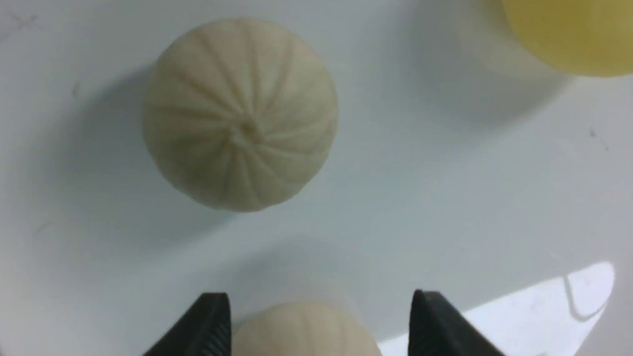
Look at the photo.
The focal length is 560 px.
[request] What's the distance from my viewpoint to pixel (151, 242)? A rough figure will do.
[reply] 17cm
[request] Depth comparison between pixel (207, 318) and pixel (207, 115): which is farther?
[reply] pixel (207, 115)
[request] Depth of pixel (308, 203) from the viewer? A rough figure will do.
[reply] 18cm
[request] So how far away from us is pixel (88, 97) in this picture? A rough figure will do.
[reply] 16cm
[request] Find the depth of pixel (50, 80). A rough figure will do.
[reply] 16cm
